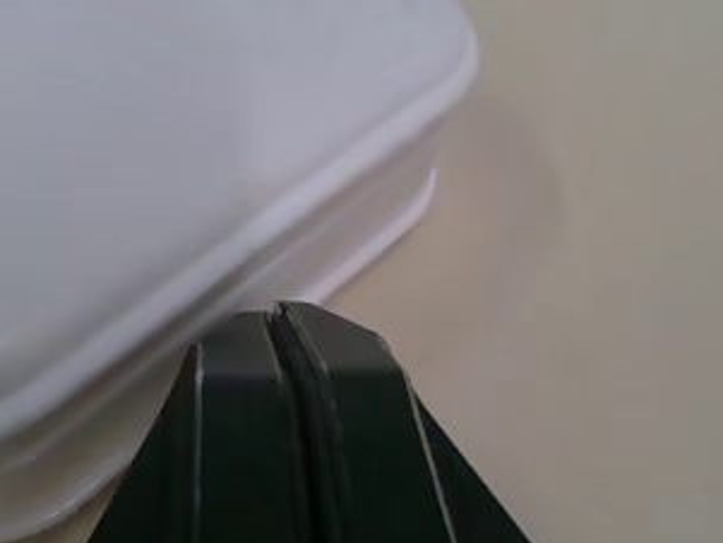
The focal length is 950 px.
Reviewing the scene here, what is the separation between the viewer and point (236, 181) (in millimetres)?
86

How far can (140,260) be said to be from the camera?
7.9cm

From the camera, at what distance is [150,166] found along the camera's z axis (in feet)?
0.28

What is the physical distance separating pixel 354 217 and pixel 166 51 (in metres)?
0.03

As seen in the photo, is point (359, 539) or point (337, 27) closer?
point (359, 539)

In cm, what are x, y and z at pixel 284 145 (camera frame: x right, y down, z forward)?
(-0.7, -1.2, 9.0)

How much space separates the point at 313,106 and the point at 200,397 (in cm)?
3.7

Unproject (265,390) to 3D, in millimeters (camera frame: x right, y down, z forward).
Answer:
(-7, 9, 69)

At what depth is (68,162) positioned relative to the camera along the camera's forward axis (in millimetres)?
82

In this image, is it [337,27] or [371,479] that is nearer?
[371,479]

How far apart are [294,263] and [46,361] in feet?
0.10

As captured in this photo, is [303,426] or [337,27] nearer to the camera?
[303,426]

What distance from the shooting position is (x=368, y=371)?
0.238 ft

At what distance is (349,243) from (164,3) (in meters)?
0.03

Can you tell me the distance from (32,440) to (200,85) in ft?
0.12

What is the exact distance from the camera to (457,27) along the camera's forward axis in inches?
4.19

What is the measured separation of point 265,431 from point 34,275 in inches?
0.96

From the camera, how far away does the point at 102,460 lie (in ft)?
0.29

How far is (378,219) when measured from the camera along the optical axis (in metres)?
0.11

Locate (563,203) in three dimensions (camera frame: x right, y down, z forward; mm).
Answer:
(25, -9, 124)

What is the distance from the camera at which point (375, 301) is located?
0.11 meters
